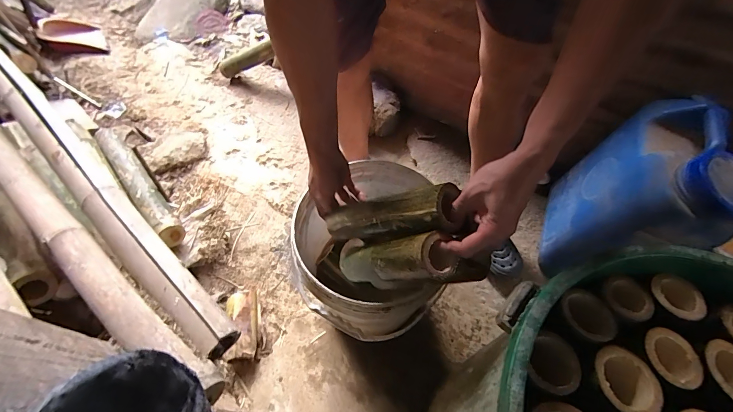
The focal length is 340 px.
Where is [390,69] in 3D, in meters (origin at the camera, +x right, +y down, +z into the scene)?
(0.078, -0.438, 1.079)

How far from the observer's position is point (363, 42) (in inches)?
23.04

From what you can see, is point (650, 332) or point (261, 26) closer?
point (650, 332)

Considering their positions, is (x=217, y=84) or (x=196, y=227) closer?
(x=196, y=227)

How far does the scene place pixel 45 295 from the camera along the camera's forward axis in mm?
648

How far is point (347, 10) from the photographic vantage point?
1.751 feet

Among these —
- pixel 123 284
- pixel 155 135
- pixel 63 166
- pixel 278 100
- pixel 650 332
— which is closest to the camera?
pixel 650 332

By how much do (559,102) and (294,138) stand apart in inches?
38.05

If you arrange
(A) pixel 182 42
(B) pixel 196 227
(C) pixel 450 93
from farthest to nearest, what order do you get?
(A) pixel 182 42 > (C) pixel 450 93 > (B) pixel 196 227

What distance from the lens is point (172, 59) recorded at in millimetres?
1478

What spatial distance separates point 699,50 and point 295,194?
1.060 metres

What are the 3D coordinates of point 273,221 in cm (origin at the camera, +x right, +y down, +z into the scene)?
(-27.4, 4.6, 99.6)

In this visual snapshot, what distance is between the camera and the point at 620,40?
0.337 metres

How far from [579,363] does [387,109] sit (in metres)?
0.871

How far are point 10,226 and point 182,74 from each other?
0.907 meters

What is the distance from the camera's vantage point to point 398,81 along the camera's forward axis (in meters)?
1.117

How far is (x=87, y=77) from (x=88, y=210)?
1192mm

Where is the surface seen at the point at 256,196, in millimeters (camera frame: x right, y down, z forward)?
(-339, -30, 1044)

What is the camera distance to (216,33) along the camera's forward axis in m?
1.610

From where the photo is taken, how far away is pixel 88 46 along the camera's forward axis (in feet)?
5.014

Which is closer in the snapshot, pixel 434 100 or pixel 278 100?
pixel 434 100

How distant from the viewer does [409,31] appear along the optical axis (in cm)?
94.3

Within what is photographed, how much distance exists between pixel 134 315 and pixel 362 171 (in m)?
0.450
